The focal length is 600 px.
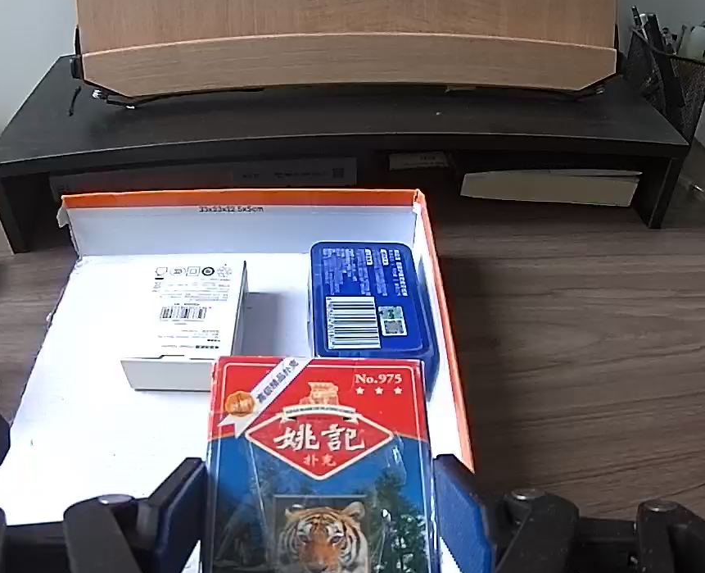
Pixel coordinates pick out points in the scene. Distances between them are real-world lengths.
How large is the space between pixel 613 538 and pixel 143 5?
414 mm

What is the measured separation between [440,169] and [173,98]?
0.694ft

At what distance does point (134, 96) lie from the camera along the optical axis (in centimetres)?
39.0

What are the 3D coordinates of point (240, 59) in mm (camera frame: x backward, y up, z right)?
(-388, 153, -73)

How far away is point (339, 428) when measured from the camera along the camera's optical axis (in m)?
0.144

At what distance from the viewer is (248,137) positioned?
368 mm

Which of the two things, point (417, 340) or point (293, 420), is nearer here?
point (293, 420)

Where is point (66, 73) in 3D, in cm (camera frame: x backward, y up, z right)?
(-45.3, 18.3, -23.6)

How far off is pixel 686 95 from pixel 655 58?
0.048 meters

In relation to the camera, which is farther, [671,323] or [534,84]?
[534,84]

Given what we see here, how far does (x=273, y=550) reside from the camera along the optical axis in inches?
4.81

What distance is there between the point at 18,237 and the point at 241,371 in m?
0.322

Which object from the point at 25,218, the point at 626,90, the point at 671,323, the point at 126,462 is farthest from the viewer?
the point at 626,90

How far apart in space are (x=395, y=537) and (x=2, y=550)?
0.084 m

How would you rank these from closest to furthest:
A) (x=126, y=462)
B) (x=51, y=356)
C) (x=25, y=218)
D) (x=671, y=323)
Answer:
(x=126, y=462) → (x=51, y=356) → (x=671, y=323) → (x=25, y=218)

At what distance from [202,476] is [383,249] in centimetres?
23.5

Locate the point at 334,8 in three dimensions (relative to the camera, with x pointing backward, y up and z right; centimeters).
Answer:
(-39.0, 19.0, -1.0)

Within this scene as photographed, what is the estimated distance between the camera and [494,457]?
0.291 m

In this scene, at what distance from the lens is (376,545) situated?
0.411 ft

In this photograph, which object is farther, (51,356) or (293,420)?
(51,356)

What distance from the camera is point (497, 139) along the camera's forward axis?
38.1cm

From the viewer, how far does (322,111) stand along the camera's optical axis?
15.32 inches

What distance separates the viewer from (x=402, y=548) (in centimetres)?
12.6
